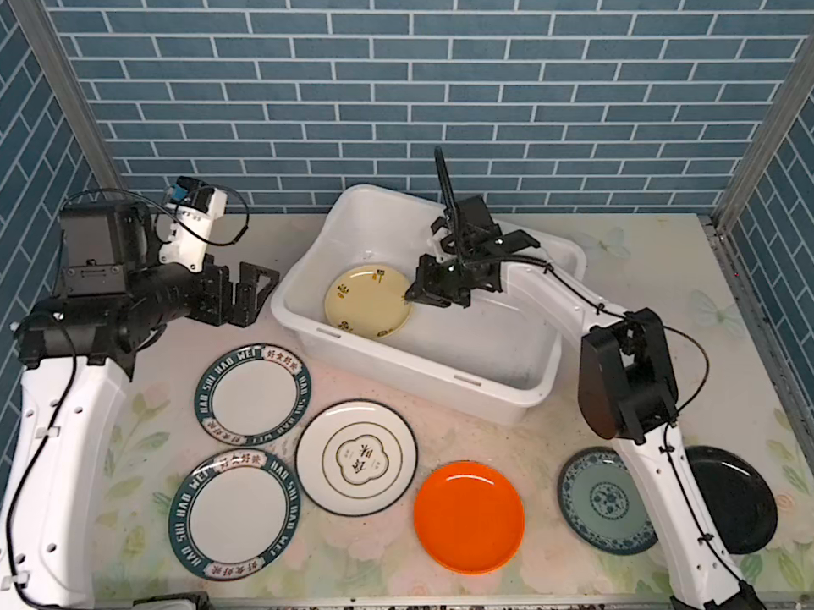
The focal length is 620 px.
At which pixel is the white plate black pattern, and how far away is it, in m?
(356, 457), 0.916 m
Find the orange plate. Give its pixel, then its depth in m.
(470, 519), 0.852 m
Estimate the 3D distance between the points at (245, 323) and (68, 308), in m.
0.19
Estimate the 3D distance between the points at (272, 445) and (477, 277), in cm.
39.6
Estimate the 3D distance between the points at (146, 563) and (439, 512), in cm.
39.7
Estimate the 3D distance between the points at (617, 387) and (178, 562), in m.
0.60
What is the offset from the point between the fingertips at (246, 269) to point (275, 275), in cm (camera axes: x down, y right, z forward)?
0.7, 4.2, -3.4
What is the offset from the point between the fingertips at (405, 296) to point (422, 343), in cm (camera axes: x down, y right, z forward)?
7.9, 2.9, 0.3
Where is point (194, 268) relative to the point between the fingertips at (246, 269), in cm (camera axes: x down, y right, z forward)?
0.0, -2.8, -10.1
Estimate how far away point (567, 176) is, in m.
1.20
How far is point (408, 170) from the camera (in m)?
1.19
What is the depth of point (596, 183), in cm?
120.8
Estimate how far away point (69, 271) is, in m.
0.53
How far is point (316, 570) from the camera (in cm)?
82.3
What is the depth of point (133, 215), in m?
0.57
